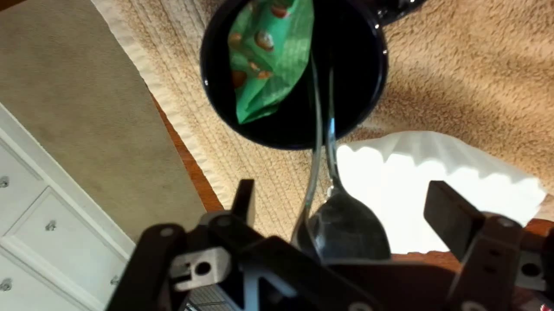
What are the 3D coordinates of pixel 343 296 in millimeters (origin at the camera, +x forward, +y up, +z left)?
(72, -32, -14)

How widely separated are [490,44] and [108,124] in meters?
1.343

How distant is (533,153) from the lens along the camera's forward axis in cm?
25.8

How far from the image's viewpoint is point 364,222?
147 millimetres

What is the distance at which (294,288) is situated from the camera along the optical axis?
7.8 centimetres

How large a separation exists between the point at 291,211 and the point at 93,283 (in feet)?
4.892

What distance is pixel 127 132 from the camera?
1287 mm

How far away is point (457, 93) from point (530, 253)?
0.525ft

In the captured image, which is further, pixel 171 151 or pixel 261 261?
pixel 171 151

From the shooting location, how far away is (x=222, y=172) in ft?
1.016

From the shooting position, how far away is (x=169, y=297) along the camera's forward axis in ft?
0.282

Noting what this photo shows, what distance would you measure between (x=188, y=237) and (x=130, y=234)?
1.836 m

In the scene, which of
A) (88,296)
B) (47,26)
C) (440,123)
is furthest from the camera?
(88,296)

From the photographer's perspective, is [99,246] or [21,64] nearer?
[21,64]

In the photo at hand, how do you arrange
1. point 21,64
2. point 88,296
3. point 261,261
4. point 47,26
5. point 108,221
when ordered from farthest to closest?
point 108,221, point 88,296, point 21,64, point 47,26, point 261,261

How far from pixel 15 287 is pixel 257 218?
50.08 inches

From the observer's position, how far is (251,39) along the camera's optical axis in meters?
0.146

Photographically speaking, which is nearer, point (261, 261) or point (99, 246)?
point (261, 261)

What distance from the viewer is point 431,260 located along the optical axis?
1.231 feet

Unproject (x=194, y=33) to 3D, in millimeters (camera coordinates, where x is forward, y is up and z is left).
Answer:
(227, 88, 61)

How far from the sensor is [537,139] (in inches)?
9.97

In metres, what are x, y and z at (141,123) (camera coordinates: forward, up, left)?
(1.250, 0.131, 0.544)

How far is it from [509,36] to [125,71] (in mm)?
1155
